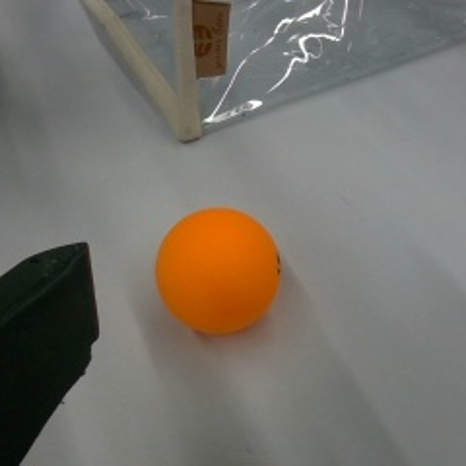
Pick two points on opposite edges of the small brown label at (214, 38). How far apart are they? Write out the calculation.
Actual span ≈ 1.4 cm
Edges: (195, 38), (226, 38)
Span in the image = 226 - 195 = 31 px
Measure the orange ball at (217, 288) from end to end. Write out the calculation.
Actual span ≈ 3.8 cm
Edges: (217, 208), (217, 332)
Span in the image = 332 - 208 = 124 px
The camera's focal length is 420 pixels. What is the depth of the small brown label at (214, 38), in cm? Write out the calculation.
Depth = focal length · actual span / span in the image = 420 · 1.4 / 31 = 19.0 cm
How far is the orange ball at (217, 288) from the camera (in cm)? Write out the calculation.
Depth = focal length · actual span / span in the image = 420 · 3.8 / 124 = 12.9 cm
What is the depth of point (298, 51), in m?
0.245
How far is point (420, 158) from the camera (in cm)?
19.6
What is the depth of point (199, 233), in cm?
12.5
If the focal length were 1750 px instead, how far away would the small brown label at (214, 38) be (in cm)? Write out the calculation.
Depth = focal length · actual span / span in the image = 1750 · 1.4 / 31 = 79.0 cm
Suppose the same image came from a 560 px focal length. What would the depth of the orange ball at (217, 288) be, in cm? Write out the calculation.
Depth = focal length · actual span / span in the image = 560 · 3.8 / 124 = 17.2 cm
